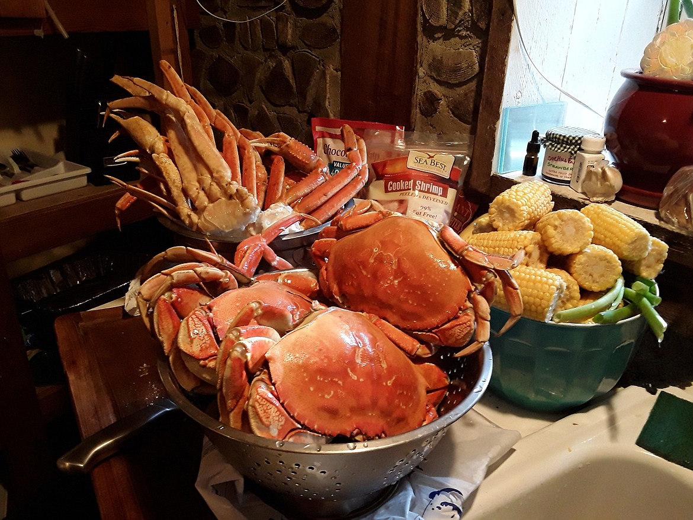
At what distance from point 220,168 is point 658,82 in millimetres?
836

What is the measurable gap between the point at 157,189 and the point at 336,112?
58cm

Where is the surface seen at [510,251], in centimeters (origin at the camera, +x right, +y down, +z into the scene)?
(25, -1, 76)

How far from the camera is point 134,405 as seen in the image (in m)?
0.76

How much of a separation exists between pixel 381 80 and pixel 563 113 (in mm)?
460

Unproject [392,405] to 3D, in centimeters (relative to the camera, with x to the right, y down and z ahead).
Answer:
(5, 16, 53)

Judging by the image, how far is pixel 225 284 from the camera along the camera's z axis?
65 cm

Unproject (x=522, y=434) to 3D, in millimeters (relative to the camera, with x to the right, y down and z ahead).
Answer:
(275, 272, 765)

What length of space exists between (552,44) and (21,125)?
1.67 meters

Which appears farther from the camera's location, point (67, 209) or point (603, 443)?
point (67, 209)

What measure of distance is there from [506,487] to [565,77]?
914 millimetres

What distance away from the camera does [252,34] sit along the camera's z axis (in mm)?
1588

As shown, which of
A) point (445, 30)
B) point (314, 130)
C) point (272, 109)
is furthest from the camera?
point (272, 109)

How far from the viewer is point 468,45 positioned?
1.03 metres

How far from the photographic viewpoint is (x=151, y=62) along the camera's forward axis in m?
1.73

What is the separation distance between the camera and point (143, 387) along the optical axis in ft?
2.61

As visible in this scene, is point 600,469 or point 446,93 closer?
point 600,469

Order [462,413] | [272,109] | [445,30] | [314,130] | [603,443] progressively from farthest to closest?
1. [272,109]
2. [314,130]
3. [445,30]
4. [603,443]
5. [462,413]

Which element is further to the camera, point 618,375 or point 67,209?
point 67,209

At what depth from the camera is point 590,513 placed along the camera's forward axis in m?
0.77

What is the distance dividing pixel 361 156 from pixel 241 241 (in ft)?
1.21

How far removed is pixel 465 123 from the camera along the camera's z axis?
109cm

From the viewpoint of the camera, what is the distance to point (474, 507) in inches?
25.2
